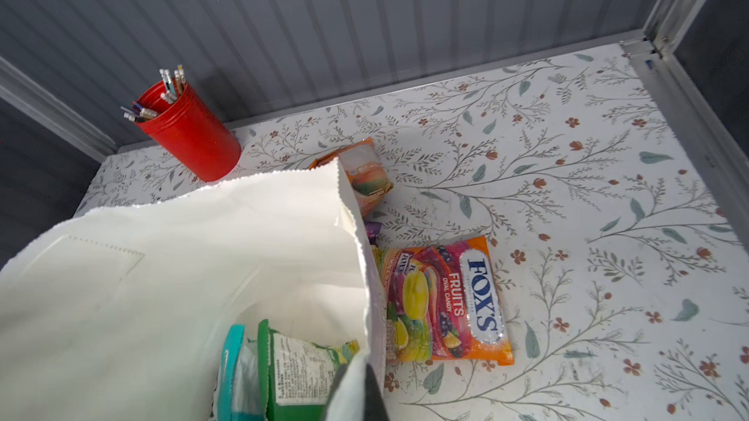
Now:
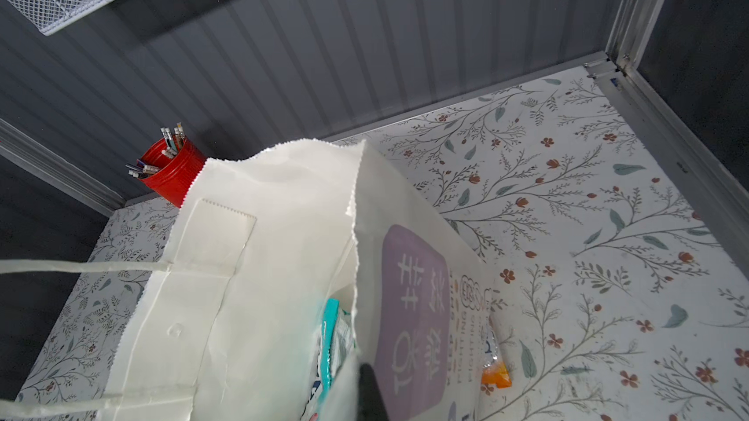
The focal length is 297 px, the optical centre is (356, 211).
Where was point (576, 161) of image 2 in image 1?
[601, 145]
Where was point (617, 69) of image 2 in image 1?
[654, 51]
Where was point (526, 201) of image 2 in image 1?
[544, 182]
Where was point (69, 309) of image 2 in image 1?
hidden
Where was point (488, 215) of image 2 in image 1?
[503, 193]
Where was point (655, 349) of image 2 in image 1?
[662, 341]
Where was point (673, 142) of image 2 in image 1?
[704, 134]
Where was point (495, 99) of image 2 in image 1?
[520, 71]
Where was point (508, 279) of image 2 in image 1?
[518, 260]
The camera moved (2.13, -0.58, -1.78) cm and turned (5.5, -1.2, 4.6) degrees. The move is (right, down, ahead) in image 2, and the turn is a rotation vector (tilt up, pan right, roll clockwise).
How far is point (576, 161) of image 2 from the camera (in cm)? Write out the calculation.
Same point in image 1: (601, 145)
Lens distortion: small
Without the rotation = (601, 145) rotated by (-5.5, 1.2, -4.6) degrees = (602, 154)
Shift in x = 602 - 576 = 26 px
Pixels from centre = 602 - 356 = 246 px
Depth = (focal length · move right - pixels from centre · move ahead) / shift = (297 · 2.13 - 246 · (-1.78)) / 26 = (632.61 - (-437.88)) / 26 = 1070.49 / 26 = 41.2 cm
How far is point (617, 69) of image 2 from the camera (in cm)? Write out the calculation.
Same point in image 1: (654, 51)
Lens distortion: small, but non-square pixels can throw off triangulation
Depth by eye ≈ 49.4 cm
